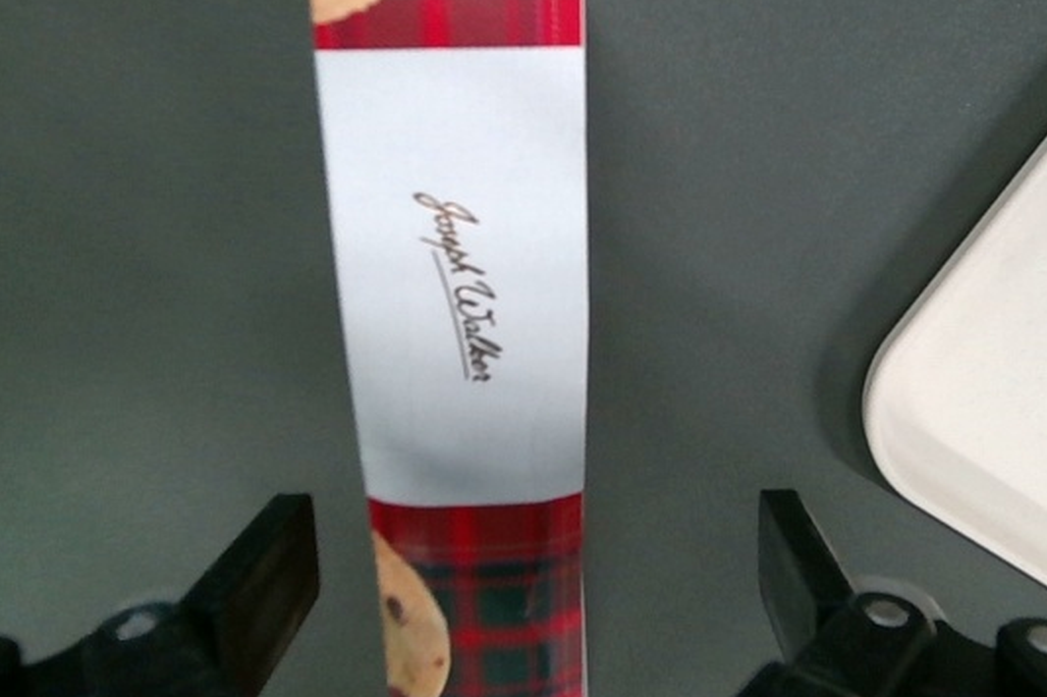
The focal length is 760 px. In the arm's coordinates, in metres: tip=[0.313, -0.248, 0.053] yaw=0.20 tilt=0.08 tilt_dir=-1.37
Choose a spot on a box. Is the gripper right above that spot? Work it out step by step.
Box: at (448, 14)
Where the gripper would land: (530, 493)
Gap right in the picture ≈ -0.007 m
Gap up in the picture ≈ 0.096 m
Picture right, in the arm's axes = (cos(yaw), sin(yaw)) = (cos(0.20), sin(0.20)) = (0.980, 0.199)
Picture up, in the arm's axes = (-sin(yaw), cos(yaw)) = (-0.199, 0.980)
Move = gap right × picture right + gap up × picture up = -0.007 × (0.980, 0.199) + 0.096 × (-0.199, 0.980) = (-0.026, 0.093) m
Target = tip + move = (0.313, -0.248) + (-0.026, 0.093) = (0.287, -0.155) m
Length of the move = √((-0.026)² + 0.093²) = 0.097 m
Lined up (within 0.02 m)? 0.097 ≥ 0.02, so no
